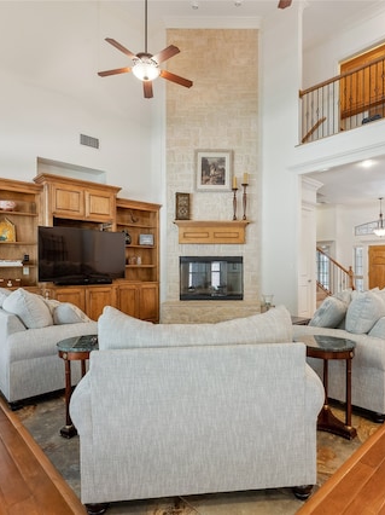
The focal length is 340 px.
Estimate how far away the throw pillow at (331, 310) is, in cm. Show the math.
Edges: (311, 318), (345, 318)
True size ≈ 29.7 cm
Size in the image = 345 − 311 = 34 px
Depth = focal length × true size ÷ size in the image = 340 × 29.7 ÷ 34 = 297.0 cm
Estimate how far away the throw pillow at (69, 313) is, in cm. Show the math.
Edges: (54, 322), (91, 320)
True size ≈ 35.0 cm
Size in the image = √((91 − 54)² + (322 − 320)²) = 37 px
Depth = focal length × true size ÷ size in the image = 340 × 35.0 ÷ 37 = 321.6 cm
